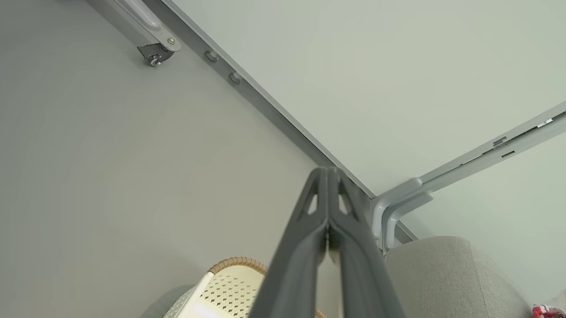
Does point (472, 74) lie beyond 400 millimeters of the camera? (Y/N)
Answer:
Y
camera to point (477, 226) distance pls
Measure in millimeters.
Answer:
about 942 millimeters
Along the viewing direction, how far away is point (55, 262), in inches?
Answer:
about 17.3 inches
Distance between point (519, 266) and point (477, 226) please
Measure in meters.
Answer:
about 0.299 meters
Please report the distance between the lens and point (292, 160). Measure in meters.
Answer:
about 0.951 meters
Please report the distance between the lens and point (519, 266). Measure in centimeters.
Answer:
about 99.0 centimeters
